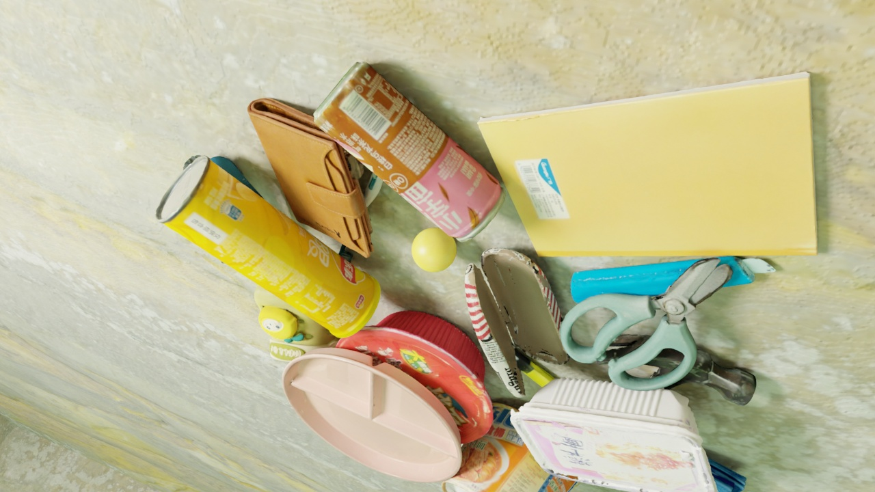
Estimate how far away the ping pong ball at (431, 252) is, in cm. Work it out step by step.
Edge pixels: (411, 249), (456, 249)
True size ≈ 4.1 cm
Size in the image = 456 − 411 = 45 px
Focal length ≈ 630 px
Distance = focal length × true size / size in the image = 630 × 4.1 / 45 = 57.4 cm
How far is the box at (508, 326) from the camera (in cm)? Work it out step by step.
Edge pixels: (472, 264), (522, 396)
True size ≈ 13.0 cm
Size in the image = √((522 − 472)² + (396 − 264)²) = 141 px
Distance = focal length × true size / size in the image = 630 × 13.0 / 141 = 58.1 cm
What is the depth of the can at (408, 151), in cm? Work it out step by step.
Edge pixels: (334, 87), (490, 221)
True size ≈ 15.3 cm
Size in the image = √((490 − 334)² + (221 − 87)²) = 206 px
Distance = focal length × true size / size in the image = 630 × 15.3 / 206 = 46.8 cm
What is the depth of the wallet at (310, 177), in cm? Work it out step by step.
Edge pixels: (253, 100), (368, 256)
True size ≈ 16.8 cm
Size in the image = √((368 − 253)² + (256 − 100)²) = 194 px
Distance = focal length × true size / size in the image = 630 × 16.8 / 194 = 54.6 cm
